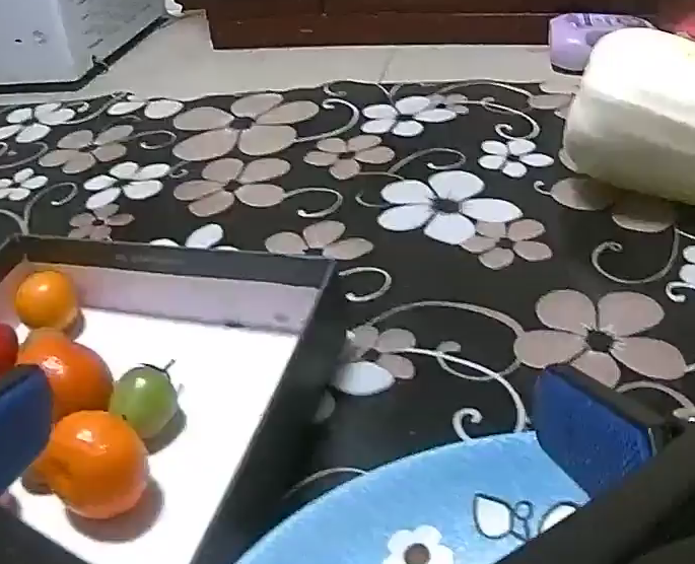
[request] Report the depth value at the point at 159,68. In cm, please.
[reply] 188.4 cm.
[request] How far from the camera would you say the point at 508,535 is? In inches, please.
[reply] It's about 9.2 in away.
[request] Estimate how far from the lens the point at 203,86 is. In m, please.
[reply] Depth: 1.748 m.
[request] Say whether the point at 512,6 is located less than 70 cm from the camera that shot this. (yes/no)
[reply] no
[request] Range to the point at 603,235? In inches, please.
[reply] Roughly 14.6 in from the viewpoint.
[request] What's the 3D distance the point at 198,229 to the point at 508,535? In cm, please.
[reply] I get 25.7 cm.
